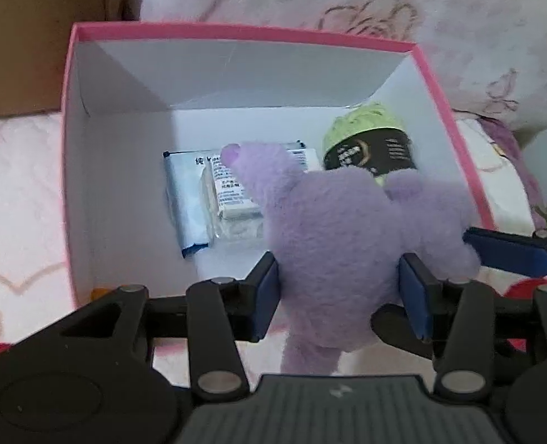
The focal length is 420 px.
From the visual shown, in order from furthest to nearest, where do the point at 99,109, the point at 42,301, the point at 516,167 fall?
the point at 516,167, the point at 99,109, the point at 42,301

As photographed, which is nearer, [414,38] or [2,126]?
[2,126]

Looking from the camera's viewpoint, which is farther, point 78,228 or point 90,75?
point 90,75

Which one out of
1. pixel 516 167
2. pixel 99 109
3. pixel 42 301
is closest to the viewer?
pixel 42 301

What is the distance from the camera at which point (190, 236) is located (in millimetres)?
311

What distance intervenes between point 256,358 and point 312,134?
0.21 m

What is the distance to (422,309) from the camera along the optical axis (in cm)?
10.0

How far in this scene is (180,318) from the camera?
0.312 ft

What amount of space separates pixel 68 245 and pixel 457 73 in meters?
0.40

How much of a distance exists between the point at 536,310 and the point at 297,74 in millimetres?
308

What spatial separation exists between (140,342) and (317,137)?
33.9cm

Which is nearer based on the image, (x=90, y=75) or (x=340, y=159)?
(x=90, y=75)

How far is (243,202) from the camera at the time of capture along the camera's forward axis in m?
0.27

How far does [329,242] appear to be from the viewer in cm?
13.2

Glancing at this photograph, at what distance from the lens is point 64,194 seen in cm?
19.7

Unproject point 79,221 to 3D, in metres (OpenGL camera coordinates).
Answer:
(-0.126, -0.003, -0.246)

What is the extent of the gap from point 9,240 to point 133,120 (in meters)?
0.15

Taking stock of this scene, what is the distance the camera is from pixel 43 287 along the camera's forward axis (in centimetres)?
27.7

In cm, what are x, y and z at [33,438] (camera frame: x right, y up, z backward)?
(-3.9, -3.5, -5.0)

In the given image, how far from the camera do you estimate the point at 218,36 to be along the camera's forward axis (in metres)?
0.28

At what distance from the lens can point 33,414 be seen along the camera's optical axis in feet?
0.18

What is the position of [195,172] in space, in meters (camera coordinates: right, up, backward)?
(-0.063, 0.039, -0.327)

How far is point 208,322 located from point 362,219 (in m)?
0.07
